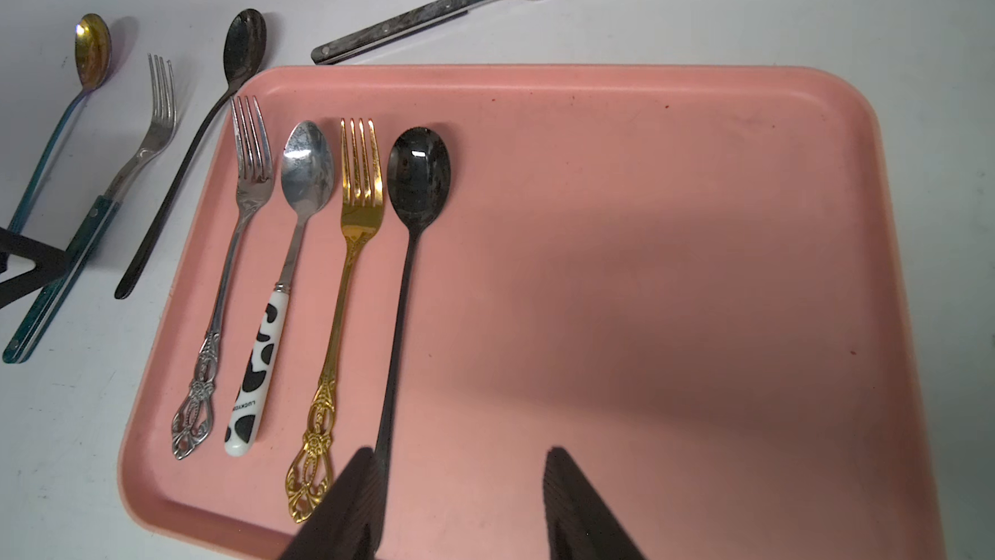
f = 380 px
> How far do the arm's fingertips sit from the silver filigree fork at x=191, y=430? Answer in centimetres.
roughly 20.1 cm
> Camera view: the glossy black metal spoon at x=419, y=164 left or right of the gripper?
left
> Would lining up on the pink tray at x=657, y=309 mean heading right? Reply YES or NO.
YES
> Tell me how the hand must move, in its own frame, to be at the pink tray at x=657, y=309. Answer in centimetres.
right 10.1 cm / down 2.3 cm / forward 10.0 cm
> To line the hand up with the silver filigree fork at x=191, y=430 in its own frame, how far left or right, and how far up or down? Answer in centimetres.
left 15.5 cm / down 9.4 cm
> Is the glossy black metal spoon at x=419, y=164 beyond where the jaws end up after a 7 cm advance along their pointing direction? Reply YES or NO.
YES
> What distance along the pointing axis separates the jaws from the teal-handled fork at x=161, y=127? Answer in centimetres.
roughly 23.3 cm
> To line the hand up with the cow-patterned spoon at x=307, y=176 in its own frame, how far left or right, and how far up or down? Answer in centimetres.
left 9.7 cm / up 2.3 cm
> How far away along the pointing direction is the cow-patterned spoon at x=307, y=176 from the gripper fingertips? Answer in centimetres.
roughly 16.8 cm
